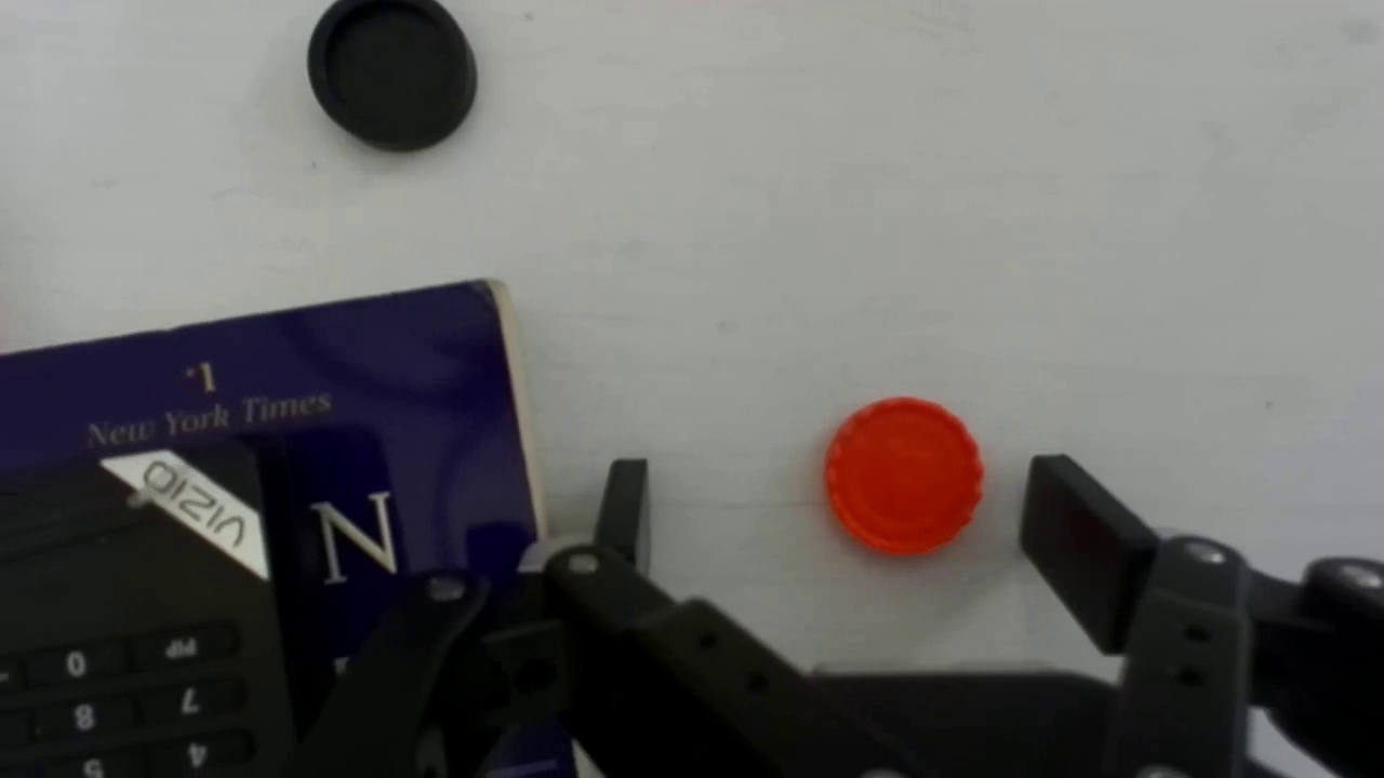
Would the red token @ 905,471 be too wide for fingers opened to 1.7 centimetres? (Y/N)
Y
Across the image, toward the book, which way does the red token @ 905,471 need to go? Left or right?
left
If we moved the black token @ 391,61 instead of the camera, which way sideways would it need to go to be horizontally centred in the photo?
right
